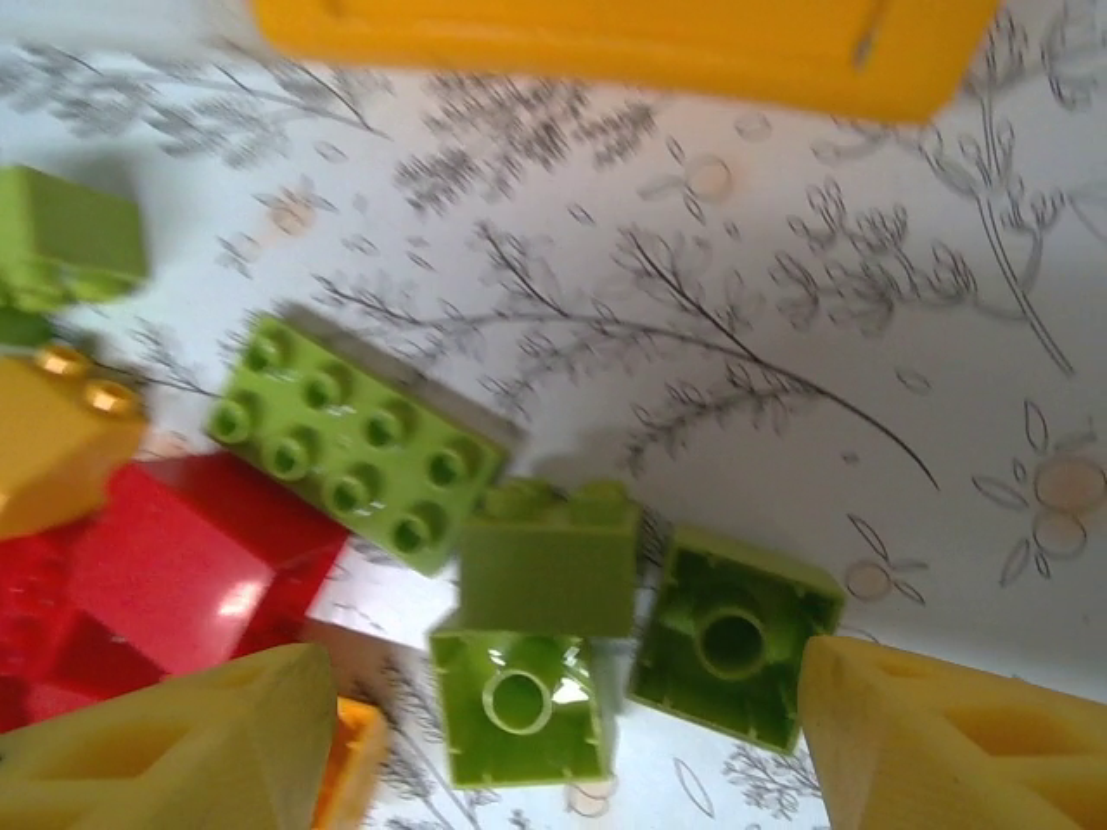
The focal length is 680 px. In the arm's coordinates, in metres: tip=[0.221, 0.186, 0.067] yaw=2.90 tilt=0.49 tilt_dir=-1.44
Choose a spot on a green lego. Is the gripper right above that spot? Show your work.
Green lego: pixel (547, 561)
Spot straight below the gripper: (591, 622)
Offset right in the picture ≈ -0.008 m
Offset up in the picture ≈ 0.011 m
Picture right, in the arm's axes = (cos(yaw), sin(yaw)) = (cos(2.90), sin(2.90)) = (-0.971, 0.239)
Picture up, in the arm's axes = (-sin(yaw), cos(yaw)) = (-0.239, -0.971)
Move = offset right × picture right + offset up × picture up = -0.008 × (-0.971, 0.239) + 0.011 × (-0.239, -0.971) = (0.005, -0.013) m
New position = tip + move = (0.221, 0.186) + (0.005, -0.013) = (0.226, 0.173) m
Distance to move = √(0.005² + (-0.013)²) = 0.014 m
Lined up (within 0.02 m)? 0.014 < 0.02, so yes
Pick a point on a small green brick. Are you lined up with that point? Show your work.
Small green brick: pixel (524, 716)
Spot straight below the gripper: (591, 622)
Offset right in the picture ≈ -0.015 m
Offset up in the picture ≈ -0.022 m
Picture right, in the arm's axes = (cos(yaw), sin(yaw)) = (cos(2.90), sin(2.90)) = (-0.971, 0.239)
Picture up, in the arm's axes = (-sin(yaw), cos(yaw)) = (-0.239, -0.971)
Move = offset right × picture right + offset up × picture up = -0.015 × (-0.971, 0.239) + (-0.022) × (-0.239, -0.971) = (0.020, 0.018) m
New position = tip + move = (0.221, 0.186) + (0.020, 0.018) = (0.241, 0.204) m
Distance to move = √(0.020² + 0.018²) = 0.027 m
Lined up (within 0.02 m)? 0.027 ≥ 0.02, so no
